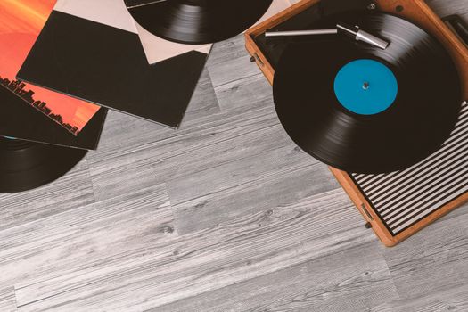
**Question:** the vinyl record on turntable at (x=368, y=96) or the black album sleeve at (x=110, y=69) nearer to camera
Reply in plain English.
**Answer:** Pretty sure it's the vinyl record on turntable.

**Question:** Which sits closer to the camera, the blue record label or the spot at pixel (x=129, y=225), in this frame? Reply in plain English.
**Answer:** the blue record label

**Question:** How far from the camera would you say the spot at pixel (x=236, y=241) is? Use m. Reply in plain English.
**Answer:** Maybe 1.39 m.

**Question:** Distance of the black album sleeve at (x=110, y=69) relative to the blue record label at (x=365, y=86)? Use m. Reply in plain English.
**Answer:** Best guess: 0.48 m.

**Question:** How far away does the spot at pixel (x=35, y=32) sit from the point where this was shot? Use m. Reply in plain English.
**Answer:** It's about 1.40 m away.

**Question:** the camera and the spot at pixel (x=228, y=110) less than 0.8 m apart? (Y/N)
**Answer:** N

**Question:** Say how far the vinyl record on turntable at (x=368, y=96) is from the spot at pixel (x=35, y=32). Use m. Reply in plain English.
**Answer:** They're about 0.63 m apart.

